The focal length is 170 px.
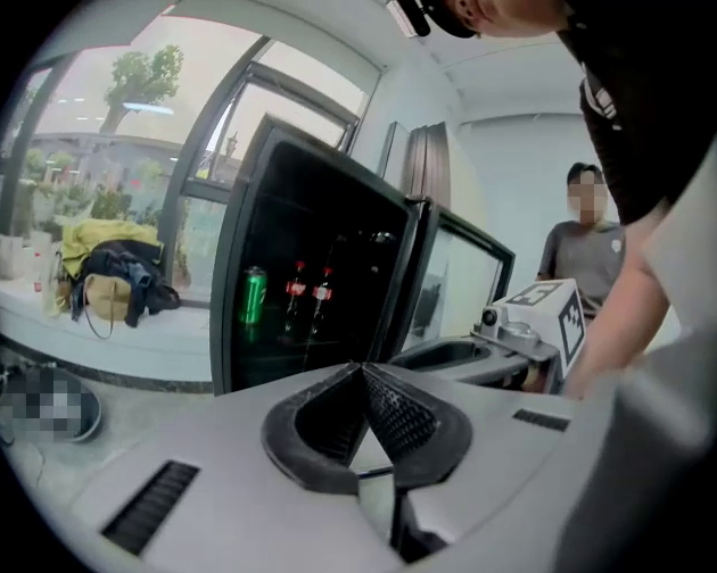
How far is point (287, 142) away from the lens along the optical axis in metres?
0.205

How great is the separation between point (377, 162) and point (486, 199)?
95.1 cm

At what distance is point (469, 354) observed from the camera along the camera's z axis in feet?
0.474

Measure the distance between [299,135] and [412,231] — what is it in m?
0.303

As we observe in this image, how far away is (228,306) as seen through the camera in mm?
214

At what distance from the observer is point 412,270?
39.4cm

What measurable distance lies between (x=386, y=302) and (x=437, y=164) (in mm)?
801

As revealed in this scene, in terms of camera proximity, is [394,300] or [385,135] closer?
[394,300]

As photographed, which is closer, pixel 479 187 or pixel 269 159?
pixel 269 159

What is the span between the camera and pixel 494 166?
1.147 metres

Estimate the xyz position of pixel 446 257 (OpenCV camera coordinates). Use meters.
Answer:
(0.236, -0.078, 0.426)

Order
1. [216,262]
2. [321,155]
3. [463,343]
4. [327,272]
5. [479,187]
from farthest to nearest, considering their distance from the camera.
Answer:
[479,187], [327,272], [321,155], [216,262], [463,343]

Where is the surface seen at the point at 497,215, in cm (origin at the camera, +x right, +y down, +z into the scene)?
(118.5, -60.5, 115.9)

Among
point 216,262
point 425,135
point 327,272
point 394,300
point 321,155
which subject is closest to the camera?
point 216,262

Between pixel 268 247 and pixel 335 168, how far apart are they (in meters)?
0.314

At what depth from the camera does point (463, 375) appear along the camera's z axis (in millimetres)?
96

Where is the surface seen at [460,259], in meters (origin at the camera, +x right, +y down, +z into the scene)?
(0.288, -0.076, 0.442)

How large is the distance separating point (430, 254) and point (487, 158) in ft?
5.812

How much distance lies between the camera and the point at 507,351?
112 mm

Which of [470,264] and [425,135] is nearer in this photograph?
[470,264]

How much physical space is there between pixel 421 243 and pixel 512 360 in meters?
0.321

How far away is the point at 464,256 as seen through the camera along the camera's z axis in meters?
0.439

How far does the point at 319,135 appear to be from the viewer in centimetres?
99.8
